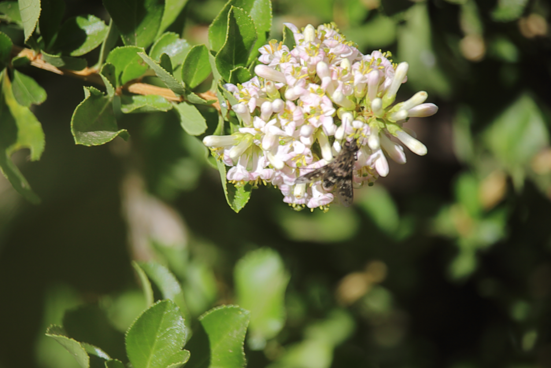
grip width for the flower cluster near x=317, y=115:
4.6 centimeters
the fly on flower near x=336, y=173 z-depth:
11.4 centimeters
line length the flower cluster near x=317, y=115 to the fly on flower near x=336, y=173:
1.3 centimeters
